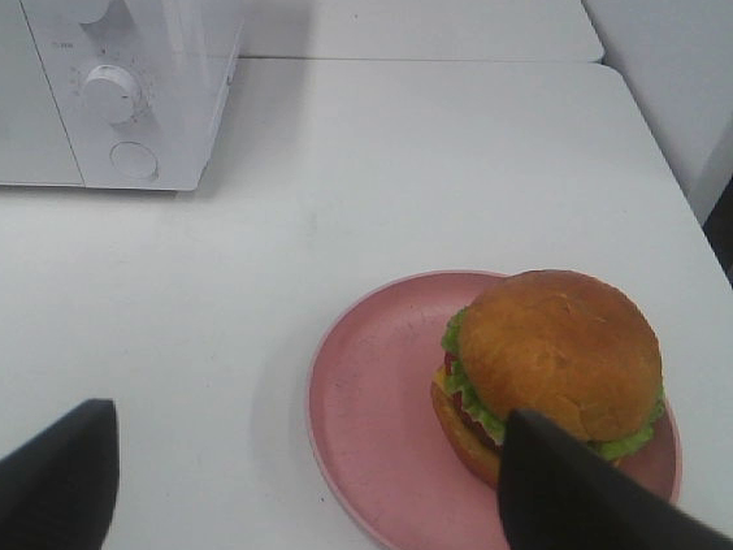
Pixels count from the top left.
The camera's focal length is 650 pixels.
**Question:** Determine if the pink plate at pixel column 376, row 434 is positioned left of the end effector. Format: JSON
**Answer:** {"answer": false}

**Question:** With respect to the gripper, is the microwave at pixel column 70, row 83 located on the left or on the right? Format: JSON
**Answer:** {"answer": "left"}

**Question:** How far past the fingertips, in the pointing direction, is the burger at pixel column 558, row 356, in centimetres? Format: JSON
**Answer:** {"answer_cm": 17}

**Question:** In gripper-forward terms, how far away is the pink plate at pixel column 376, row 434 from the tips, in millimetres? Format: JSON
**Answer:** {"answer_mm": 218}

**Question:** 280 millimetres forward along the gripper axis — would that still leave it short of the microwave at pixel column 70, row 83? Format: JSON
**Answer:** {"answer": true}

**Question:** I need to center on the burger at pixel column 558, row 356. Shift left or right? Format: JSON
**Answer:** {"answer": "right"}

